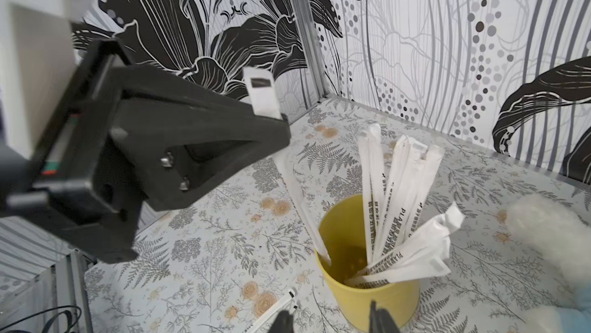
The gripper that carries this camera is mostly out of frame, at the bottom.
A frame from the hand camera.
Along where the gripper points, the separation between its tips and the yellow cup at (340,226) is 0.223 m.
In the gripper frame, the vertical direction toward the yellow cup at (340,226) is down.
